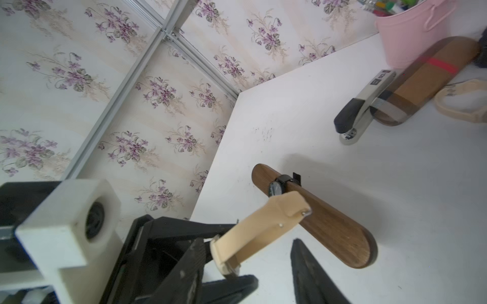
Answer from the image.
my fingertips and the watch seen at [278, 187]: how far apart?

9.1 inches

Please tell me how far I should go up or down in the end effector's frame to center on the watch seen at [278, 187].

down 4.4 inches

